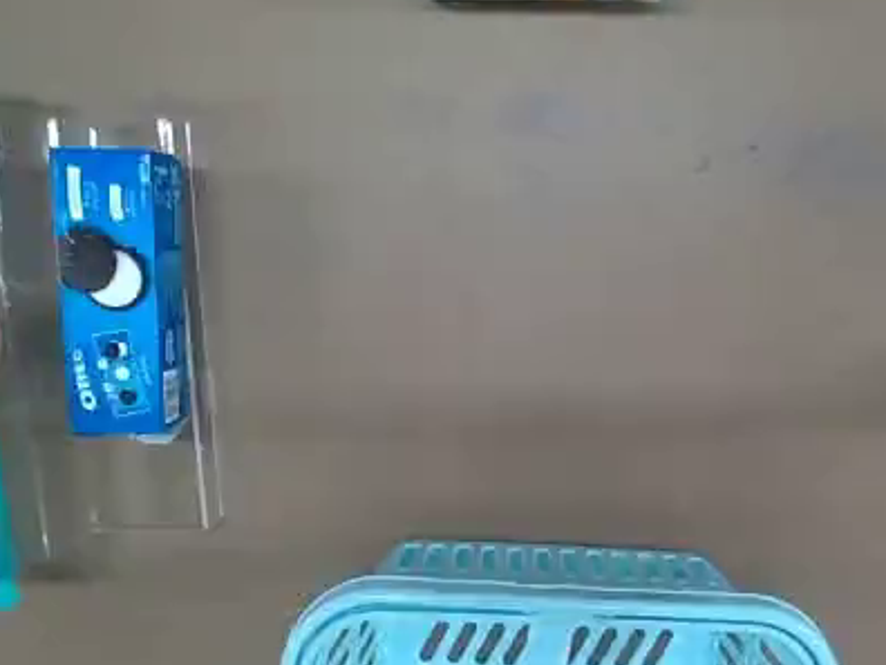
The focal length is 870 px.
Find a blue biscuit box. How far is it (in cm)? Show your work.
Position in the image: (115, 195)
Opposite edges: (116, 149), (125, 433)
Size in pixels = sqrt((125 - 116)^2 + (433 - 149)^2) = 284 px
Actual size: about 17.3 cm
Depth = focal length * actual size / size in pixels = 870 * 17.3 / 284 = 53.0 cm
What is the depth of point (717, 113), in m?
0.595
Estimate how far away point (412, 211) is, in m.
0.605
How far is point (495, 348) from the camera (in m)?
0.626
